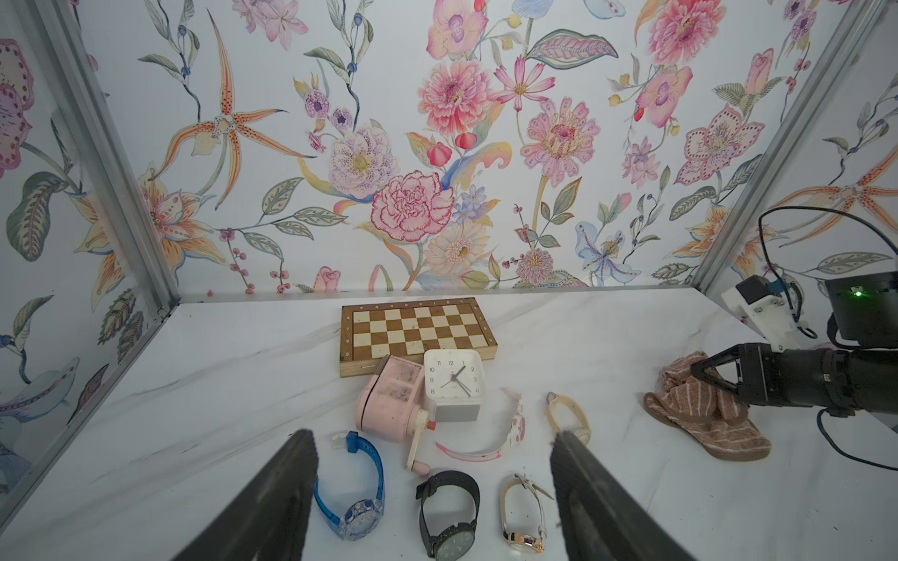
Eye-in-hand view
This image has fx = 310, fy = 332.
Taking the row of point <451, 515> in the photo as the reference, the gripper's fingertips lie above it.
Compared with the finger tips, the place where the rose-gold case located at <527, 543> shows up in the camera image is lower.
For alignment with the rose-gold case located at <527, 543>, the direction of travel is right.
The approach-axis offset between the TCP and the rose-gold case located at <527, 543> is 10 centimetres.
